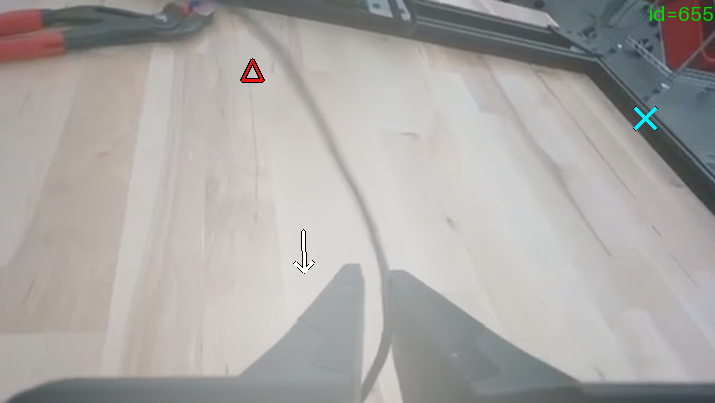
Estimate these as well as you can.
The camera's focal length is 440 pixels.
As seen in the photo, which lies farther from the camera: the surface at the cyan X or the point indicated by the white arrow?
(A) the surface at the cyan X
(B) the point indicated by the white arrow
A
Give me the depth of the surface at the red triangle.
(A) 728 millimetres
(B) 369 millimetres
B
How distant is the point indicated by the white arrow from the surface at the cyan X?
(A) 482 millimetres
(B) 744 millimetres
A
